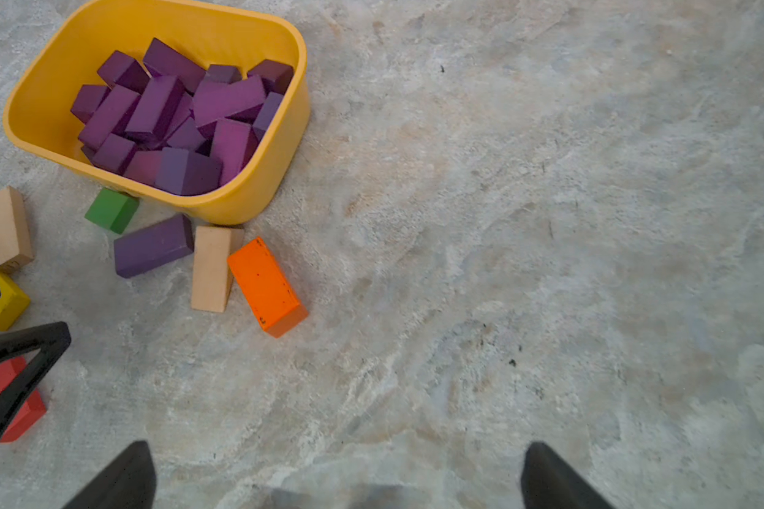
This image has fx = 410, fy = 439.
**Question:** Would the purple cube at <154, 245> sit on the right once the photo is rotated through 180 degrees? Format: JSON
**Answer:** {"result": "yes"}

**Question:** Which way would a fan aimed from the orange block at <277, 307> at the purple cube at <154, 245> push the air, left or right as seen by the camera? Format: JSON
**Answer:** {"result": "left"}

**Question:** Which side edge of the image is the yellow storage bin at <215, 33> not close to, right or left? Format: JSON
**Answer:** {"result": "right"}

